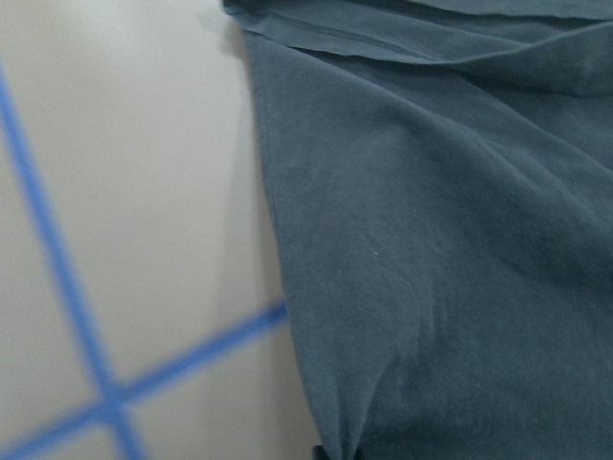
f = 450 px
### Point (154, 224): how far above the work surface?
Approximately 0.000 m.

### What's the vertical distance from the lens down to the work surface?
Approximately 0.212 m.

